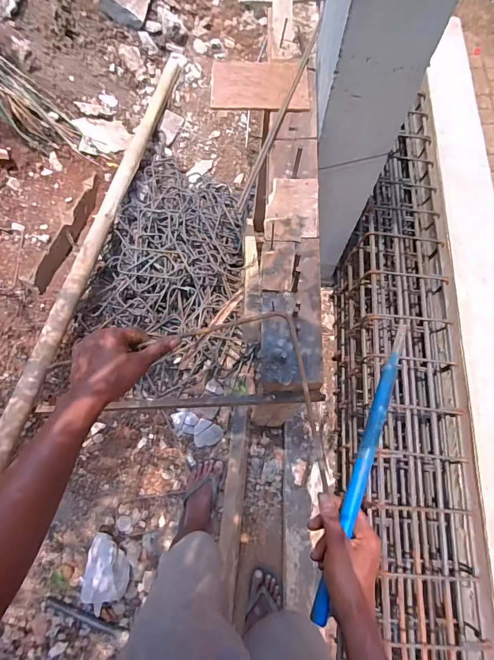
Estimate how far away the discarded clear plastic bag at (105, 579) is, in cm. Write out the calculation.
Edge pixels: (112, 539), (95, 616)
Actual span ≈ 24.1 cm
Apparent span = √((112 - 95)² + (616 - 539)²) = 79 px
Focal length ≈ 380 px
Depth = focal length × actual span / apparent span = 380 × 24.1 / 79 = 115.9 cm
